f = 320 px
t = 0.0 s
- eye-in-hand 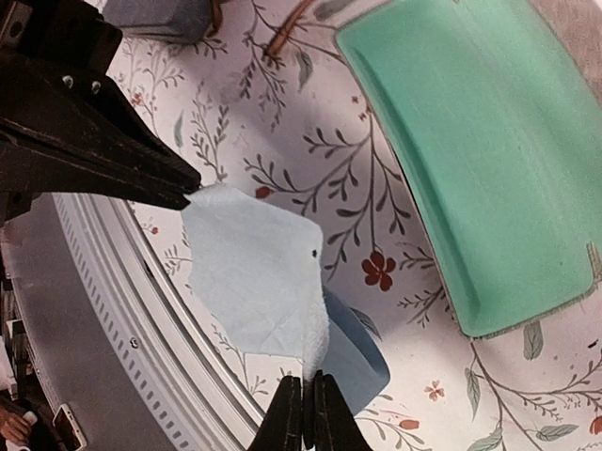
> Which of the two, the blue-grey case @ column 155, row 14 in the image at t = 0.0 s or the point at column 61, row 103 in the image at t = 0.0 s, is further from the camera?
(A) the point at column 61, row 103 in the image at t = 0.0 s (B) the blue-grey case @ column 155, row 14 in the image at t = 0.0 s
B
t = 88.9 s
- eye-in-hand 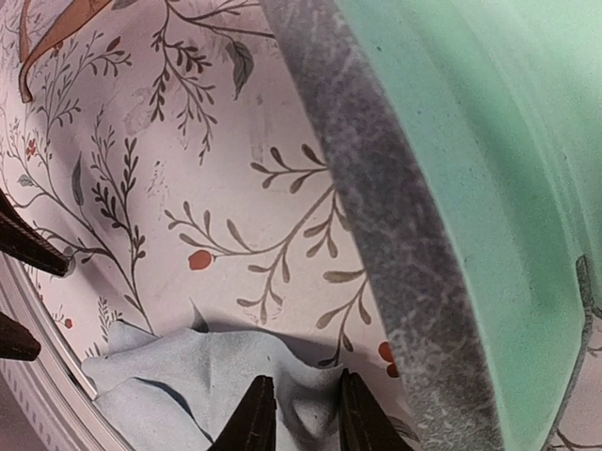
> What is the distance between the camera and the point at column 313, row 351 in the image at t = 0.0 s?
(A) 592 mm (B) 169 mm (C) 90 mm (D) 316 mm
C
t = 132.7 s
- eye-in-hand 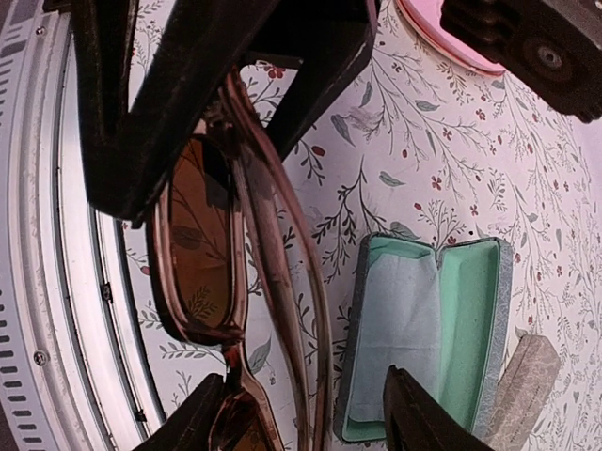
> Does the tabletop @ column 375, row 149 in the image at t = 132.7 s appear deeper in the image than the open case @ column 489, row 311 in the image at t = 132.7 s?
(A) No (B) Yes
B
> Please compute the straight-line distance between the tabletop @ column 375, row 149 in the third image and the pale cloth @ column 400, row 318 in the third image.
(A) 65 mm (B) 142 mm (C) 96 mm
B
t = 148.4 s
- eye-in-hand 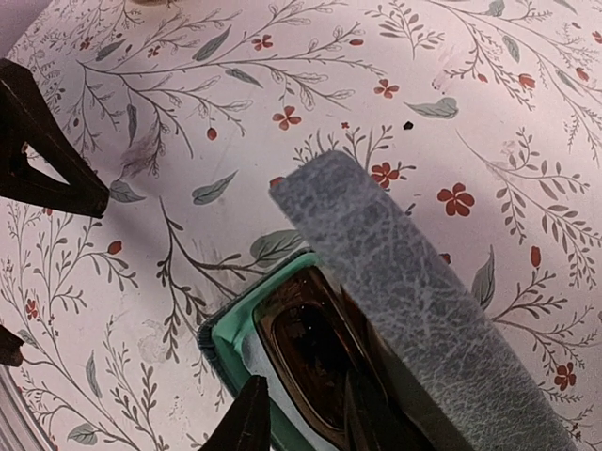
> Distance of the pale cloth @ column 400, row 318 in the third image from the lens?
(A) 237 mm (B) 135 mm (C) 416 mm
A
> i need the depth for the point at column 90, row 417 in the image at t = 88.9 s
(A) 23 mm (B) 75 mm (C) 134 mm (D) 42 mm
C
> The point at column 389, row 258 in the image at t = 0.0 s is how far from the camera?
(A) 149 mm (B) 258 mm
A
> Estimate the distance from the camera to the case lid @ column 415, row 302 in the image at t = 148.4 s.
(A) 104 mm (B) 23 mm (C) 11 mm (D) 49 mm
D
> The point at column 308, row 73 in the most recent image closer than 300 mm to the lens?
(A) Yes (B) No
A
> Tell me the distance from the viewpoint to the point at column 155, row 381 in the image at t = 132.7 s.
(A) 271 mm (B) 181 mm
B
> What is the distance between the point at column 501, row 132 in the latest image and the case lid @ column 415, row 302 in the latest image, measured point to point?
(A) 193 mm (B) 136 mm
B
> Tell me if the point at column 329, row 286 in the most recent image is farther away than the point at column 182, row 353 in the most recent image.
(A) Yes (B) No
B
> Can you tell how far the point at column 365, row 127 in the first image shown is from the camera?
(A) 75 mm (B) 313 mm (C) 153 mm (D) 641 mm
C
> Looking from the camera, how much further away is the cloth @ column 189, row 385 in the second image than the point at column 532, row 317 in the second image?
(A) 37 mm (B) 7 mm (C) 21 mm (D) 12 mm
A
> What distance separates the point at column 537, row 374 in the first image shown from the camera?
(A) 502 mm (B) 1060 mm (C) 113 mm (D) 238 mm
C
